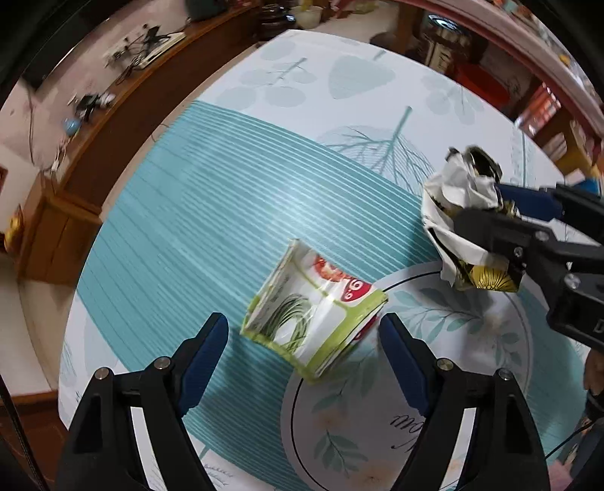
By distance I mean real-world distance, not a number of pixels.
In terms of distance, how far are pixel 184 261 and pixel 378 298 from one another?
12.5 cm

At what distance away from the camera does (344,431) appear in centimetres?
11.3

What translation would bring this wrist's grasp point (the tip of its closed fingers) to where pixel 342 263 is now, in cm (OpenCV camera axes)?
(2.4, -3.0, 0.4)

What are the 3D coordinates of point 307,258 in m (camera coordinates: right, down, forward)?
(0.004, 0.002, 0.128)

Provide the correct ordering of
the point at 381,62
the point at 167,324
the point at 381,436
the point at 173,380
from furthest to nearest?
the point at 381,62 > the point at 167,324 > the point at 381,436 > the point at 173,380

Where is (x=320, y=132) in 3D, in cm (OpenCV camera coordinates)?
(1.4, -9.1, 15.3)

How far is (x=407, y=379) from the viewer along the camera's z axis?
78mm

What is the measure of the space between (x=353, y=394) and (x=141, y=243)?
0.603 ft

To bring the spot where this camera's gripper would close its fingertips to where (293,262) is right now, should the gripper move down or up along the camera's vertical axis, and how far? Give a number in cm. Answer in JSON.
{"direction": "up", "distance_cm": 3.1}

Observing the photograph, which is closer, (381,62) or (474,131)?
(474,131)

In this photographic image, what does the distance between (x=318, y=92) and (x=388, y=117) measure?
63mm

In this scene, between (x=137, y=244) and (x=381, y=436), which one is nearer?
(x=381, y=436)

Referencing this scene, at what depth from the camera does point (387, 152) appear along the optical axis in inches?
5.73

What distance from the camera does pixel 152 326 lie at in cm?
13.7

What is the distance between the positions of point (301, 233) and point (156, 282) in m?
0.108

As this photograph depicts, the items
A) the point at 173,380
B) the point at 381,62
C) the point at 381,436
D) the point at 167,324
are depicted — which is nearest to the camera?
the point at 173,380

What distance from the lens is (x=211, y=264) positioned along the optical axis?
142 millimetres

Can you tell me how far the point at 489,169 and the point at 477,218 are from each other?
1.20 inches

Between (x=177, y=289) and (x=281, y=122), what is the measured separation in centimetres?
14.4

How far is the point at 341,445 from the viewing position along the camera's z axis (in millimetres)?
111

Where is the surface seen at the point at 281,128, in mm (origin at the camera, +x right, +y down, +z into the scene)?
(-14, -96, 157)

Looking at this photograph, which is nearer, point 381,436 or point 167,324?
point 381,436

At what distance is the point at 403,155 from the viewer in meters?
0.144

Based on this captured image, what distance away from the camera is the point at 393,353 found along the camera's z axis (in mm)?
97

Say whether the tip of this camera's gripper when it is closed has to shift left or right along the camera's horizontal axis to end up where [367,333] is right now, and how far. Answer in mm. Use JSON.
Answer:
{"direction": "right", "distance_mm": 39}

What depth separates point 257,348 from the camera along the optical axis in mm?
130

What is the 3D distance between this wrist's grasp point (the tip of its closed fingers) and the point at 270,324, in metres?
0.018
